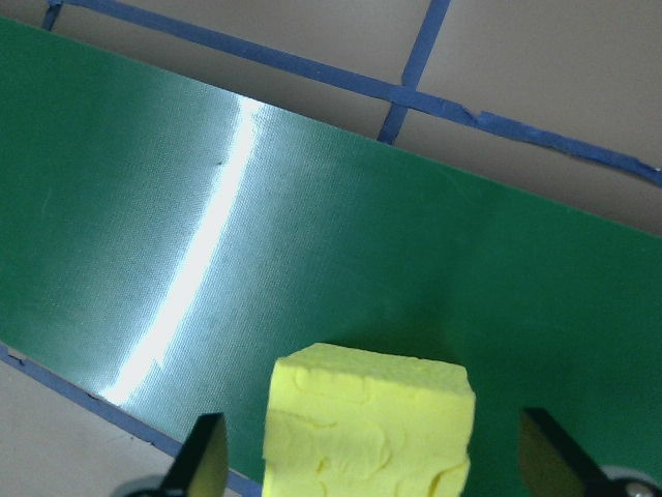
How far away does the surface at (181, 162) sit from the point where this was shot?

approximately 211 mm

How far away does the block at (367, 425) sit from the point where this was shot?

approximately 149 mm

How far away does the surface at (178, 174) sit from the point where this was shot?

approximately 211 mm

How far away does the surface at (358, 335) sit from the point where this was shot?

approximately 190 mm

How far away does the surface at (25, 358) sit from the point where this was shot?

approximately 317 mm

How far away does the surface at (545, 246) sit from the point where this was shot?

approximately 175 mm

